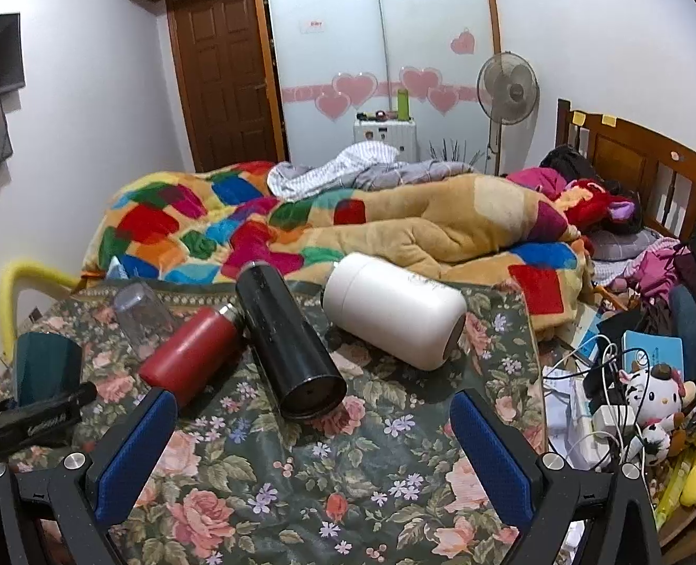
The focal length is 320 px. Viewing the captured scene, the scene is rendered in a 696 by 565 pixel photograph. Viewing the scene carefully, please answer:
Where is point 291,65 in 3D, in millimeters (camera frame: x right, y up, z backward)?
(-316, 1397, -1720)

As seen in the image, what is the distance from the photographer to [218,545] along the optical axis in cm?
17.6

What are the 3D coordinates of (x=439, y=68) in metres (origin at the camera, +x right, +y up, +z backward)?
(0.635, 1.394, -1.731)

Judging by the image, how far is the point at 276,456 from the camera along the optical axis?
246 millimetres

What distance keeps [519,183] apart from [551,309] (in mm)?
850

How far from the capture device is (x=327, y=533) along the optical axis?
0.191 metres

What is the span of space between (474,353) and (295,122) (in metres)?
2.019

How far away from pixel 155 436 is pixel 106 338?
1.361 feet

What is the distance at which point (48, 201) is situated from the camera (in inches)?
39.83

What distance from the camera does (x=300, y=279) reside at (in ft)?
1.952

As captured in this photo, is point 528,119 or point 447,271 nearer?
point 447,271

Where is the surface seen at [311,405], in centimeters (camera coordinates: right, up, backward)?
(-3.1, -11.0, -27.6)

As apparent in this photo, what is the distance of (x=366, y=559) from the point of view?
0.173 metres

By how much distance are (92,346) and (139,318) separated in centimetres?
15.5

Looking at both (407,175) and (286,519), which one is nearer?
(286,519)

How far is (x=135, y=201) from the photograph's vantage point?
754 millimetres

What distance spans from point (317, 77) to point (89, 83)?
143.8 cm

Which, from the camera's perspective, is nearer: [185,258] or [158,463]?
[158,463]

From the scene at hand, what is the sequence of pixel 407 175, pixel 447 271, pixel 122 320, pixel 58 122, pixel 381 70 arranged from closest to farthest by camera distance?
1. pixel 122 320
2. pixel 447 271
3. pixel 407 175
4. pixel 58 122
5. pixel 381 70

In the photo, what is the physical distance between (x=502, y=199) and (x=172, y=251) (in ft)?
2.477

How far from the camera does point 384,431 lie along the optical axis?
26.5 centimetres

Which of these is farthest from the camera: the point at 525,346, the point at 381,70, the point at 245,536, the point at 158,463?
the point at 381,70

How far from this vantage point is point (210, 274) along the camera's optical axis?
0.636 meters
